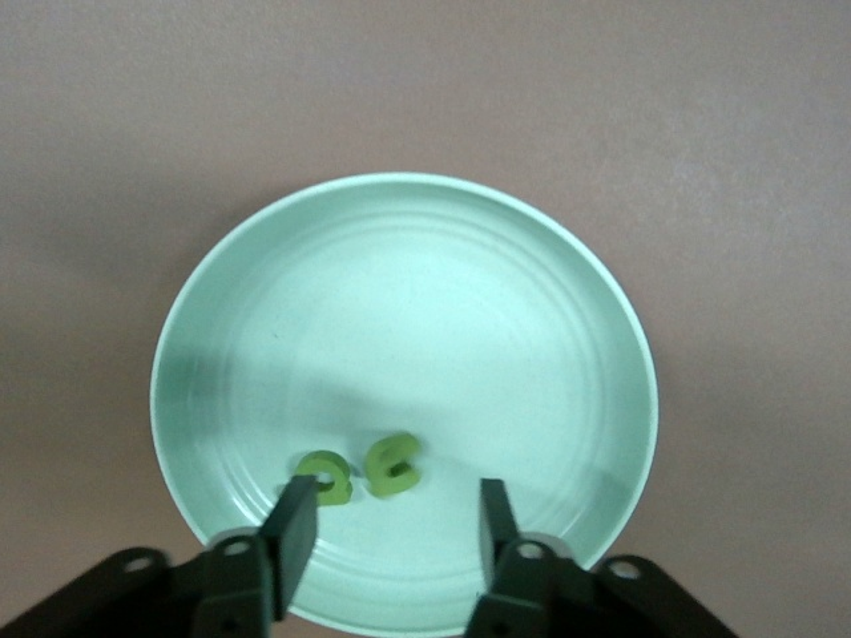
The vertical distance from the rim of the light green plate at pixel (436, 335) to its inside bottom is 23 millimeters.
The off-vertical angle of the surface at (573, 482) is 71°.
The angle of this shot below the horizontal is 77°.
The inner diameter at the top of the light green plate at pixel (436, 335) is 178 millimeters.
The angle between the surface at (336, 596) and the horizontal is 52°.
